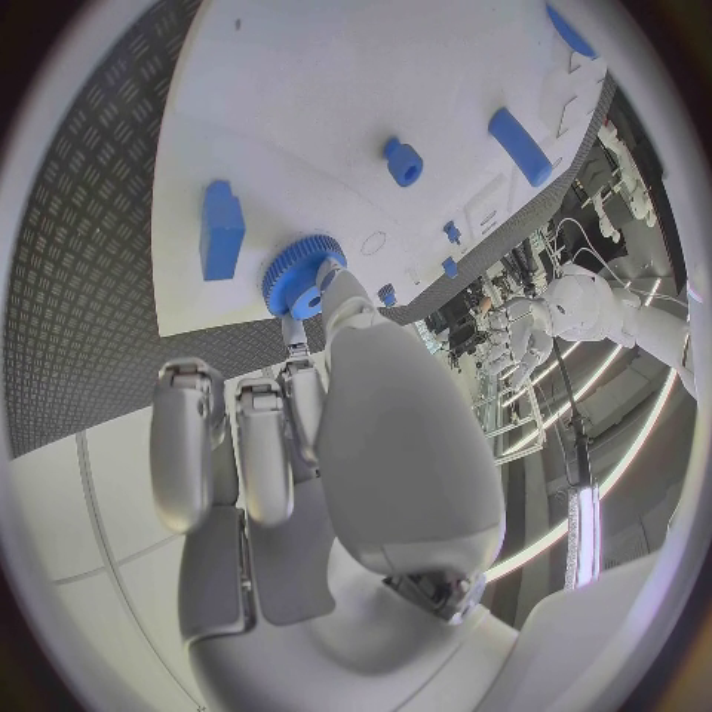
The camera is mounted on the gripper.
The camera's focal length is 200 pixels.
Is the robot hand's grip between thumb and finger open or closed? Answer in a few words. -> Closed on the blue gear
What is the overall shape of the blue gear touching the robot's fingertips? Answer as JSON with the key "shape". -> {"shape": "round"}
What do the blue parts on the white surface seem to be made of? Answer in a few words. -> Plastic
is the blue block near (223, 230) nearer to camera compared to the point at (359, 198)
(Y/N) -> Y.
